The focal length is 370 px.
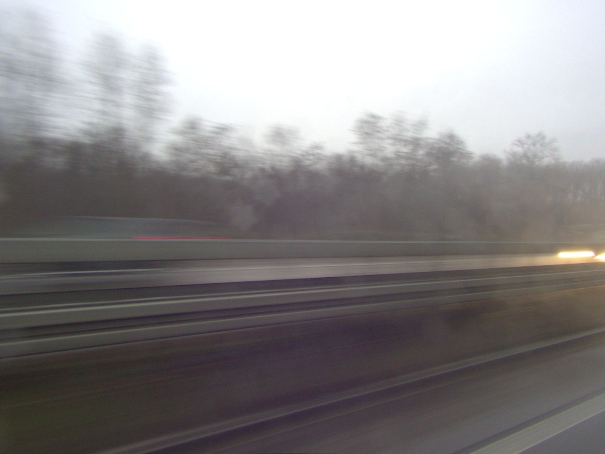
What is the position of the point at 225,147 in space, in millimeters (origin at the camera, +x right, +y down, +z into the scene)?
(-7162, -7074, 34433)

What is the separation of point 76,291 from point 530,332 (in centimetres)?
544

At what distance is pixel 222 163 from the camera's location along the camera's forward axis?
3383 centimetres

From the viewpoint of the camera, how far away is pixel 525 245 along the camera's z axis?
6.54 m

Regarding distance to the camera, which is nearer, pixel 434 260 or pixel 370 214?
pixel 370 214

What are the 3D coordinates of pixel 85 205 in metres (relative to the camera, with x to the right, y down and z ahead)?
(-1.77, -0.17, 3.00)

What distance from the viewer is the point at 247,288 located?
3928 mm

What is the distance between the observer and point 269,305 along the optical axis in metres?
3.76

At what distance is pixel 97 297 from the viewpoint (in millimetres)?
3363

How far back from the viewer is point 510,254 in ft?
21.7

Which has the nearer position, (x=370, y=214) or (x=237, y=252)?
(x=237, y=252)

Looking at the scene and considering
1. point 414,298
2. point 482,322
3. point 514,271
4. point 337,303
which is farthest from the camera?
point 514,271

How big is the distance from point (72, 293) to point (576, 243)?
8.78 metres

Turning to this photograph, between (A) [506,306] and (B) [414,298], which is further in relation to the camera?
(A) [506,306]

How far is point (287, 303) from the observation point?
12.6 ft

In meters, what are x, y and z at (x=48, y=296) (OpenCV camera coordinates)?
(-2.36, 0.62, 3.41)

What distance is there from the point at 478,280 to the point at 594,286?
5123mm

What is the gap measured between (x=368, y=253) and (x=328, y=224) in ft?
112

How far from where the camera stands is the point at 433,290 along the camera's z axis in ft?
15.9

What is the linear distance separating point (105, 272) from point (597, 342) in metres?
6.40

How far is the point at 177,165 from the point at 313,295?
3258cm

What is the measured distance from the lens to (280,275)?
15.3ft

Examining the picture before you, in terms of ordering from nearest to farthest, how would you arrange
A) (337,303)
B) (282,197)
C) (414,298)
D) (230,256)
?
1. (230,256)
2. (337,303)
3. (414,298)
4. (282,197)
